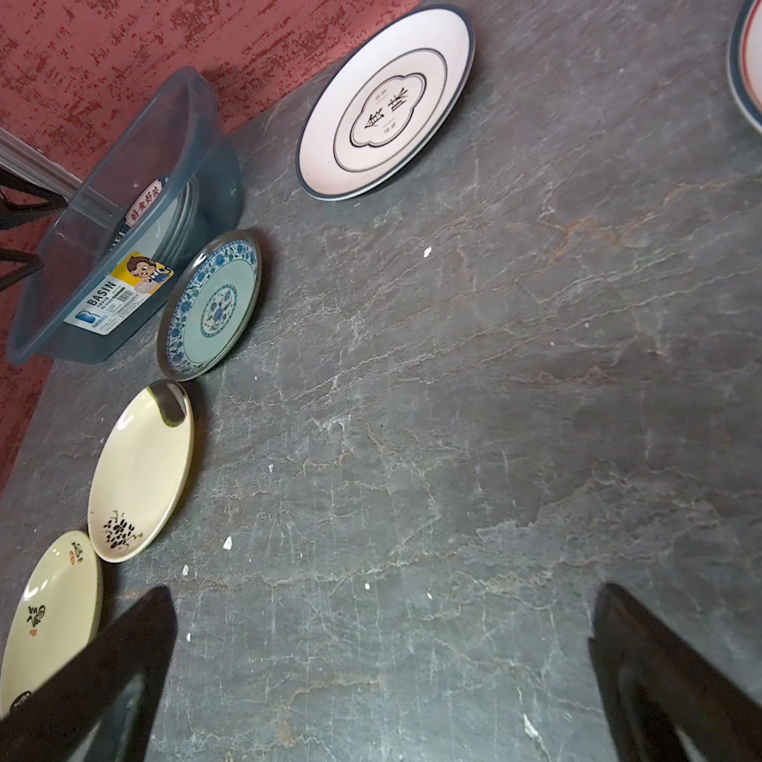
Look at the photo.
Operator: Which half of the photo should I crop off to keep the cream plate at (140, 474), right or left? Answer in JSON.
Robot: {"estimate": "right"}
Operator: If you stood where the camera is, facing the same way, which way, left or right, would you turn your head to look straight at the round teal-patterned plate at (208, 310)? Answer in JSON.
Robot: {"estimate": "left"}
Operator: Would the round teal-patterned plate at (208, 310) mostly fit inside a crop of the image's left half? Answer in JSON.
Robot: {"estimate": "yes"}
